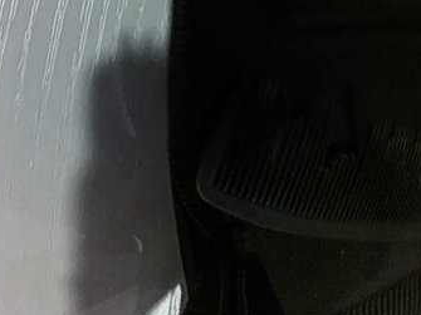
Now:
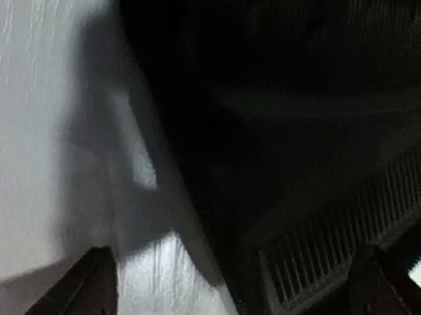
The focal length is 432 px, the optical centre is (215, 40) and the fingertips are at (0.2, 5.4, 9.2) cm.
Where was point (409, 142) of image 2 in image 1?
[406, 270]
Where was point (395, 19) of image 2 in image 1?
[412, 154]
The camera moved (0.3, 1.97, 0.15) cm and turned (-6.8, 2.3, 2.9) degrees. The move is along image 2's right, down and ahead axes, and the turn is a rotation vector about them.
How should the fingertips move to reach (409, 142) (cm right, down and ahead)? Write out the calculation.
In image 1: (406, 270)
Lens distortion: too large to triangulate
Estimated depth ≈ 13.5 cm
Right of the camera ≈ 6.6 cm
Down from the camera ≈ 3.5 cm
Offset = (right, down, depth) − fingertips = (6.6, 3.5, 13.5) − (0.2, 5.4, 9.2) = (6.4, -1.9, 4.3) cm
Between the fingers? no
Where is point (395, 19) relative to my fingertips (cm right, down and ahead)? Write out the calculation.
In image 1: (412, 154)
Lens distortion: too large to triangulate
Estimated depth ≈ 13.1 cm
Right of the camera ≈ 5.8 cm
Down from the camera ≈ -0.7 cm
Offset = (right, down, depth) − fingertips = (5.8, -0.7, 13.1) − (0.2, 5.4, 9.2) = (5.6, -6.1, 3.9) cm
Between the fingers? no
